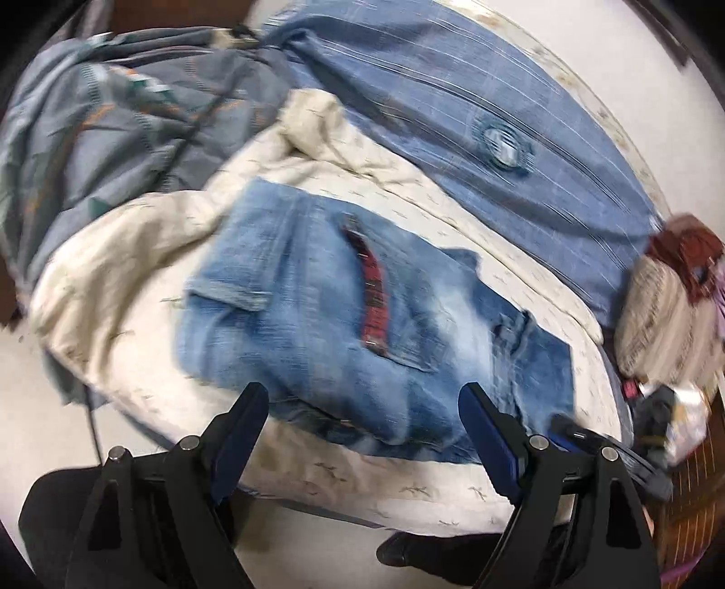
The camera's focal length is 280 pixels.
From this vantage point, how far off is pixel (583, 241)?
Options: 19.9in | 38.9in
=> 19.9in
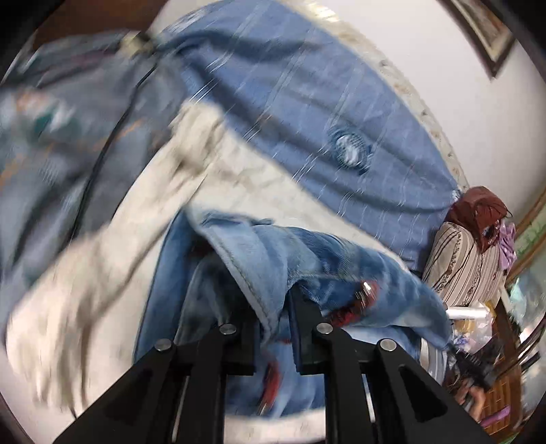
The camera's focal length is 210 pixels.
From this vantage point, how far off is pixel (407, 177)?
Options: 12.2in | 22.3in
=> 22.3in
